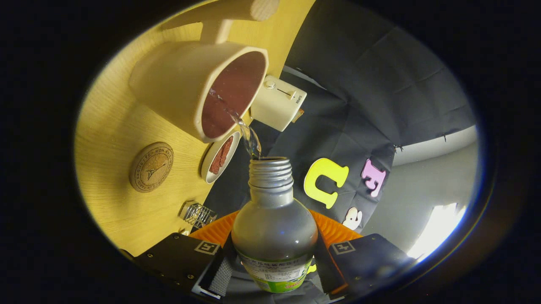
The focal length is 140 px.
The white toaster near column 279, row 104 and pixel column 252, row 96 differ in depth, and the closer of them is pixel column 252, row 96.
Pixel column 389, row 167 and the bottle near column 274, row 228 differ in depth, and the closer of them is the bottle near column 274, row 228.
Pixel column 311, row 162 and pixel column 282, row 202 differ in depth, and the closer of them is pixel column 282, row 202.
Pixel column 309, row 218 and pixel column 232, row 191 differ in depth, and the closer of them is pixel column 309, row 218.
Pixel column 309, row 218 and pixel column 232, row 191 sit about sixty-seven centimetres from each other.
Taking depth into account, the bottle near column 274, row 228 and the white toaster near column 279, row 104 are forty-one centimetres apart.
